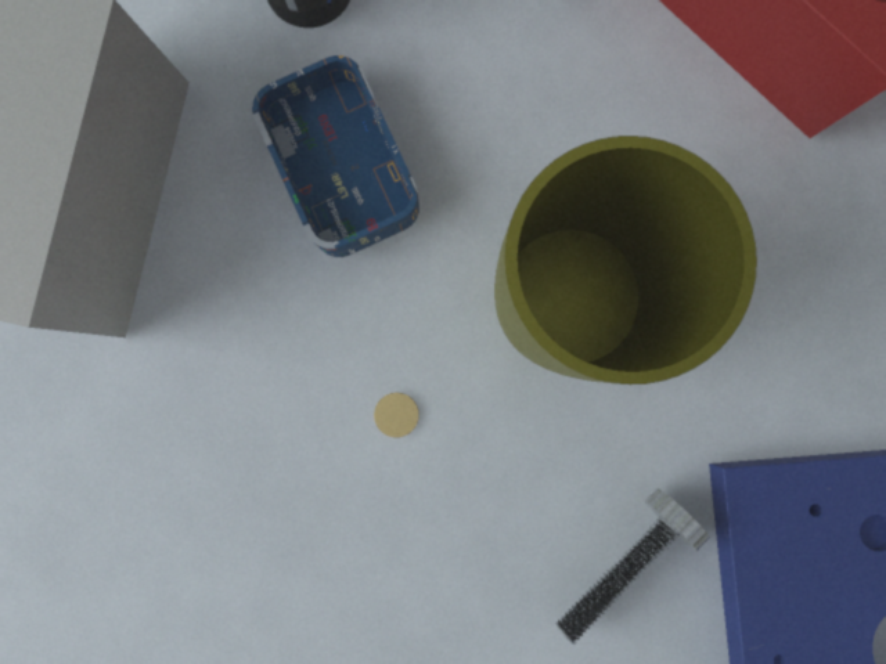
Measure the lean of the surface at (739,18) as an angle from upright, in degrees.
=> 0 deg
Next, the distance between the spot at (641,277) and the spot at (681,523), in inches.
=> 4.1 inches
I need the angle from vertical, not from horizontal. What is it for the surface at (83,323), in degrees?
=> 0 deg
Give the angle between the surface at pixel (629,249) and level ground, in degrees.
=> 85 deg
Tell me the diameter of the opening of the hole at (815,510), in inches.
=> 0.2 inches
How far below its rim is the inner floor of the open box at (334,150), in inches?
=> 0.8 inches
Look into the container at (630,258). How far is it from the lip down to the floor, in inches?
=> 4.0 inches
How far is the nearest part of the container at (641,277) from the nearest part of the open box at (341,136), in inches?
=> 1.7 inches
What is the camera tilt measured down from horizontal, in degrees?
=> 86 deg
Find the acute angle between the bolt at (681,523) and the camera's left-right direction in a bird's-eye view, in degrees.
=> 45 deg
